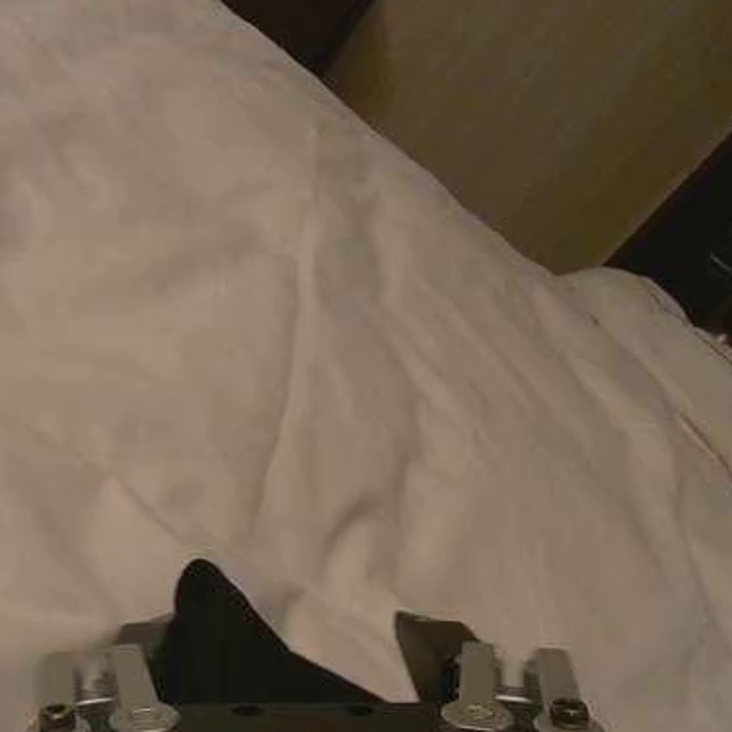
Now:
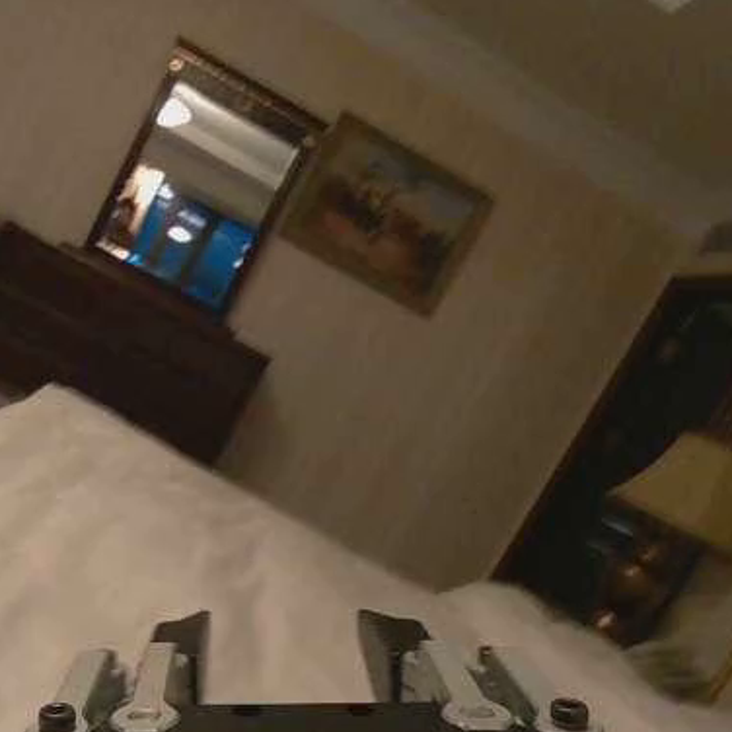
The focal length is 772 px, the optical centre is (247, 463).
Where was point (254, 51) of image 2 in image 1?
out of view
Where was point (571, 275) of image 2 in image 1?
out of view
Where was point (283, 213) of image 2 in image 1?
out of view
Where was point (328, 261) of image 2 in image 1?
out of view
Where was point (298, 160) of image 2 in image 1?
out of view
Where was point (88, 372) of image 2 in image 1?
out of view
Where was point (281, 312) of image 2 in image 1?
out of view
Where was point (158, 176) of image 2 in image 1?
out of view
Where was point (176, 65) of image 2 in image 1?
out of view
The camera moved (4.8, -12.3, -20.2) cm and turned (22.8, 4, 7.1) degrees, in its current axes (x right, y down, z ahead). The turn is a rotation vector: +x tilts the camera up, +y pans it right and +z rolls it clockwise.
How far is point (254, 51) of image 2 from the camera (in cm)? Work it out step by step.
In image 1: out of view, so can't triangulate
Depth ≈ 322.1 cm
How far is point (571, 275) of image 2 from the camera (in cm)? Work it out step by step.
In image 1: out of view, so can't triangulate
Depth ≈ 352.2 cm
